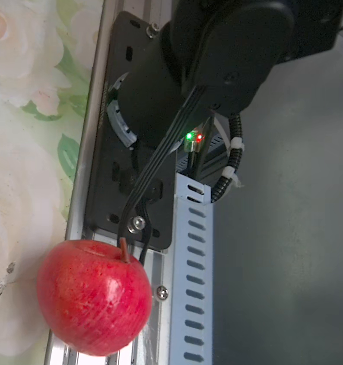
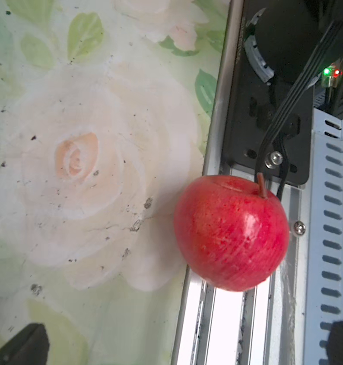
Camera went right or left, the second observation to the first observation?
right
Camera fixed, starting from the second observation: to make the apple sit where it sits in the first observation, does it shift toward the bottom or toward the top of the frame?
toward the bottom
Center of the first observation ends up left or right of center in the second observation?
right
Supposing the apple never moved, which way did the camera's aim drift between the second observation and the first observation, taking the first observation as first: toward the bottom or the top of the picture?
the bottom
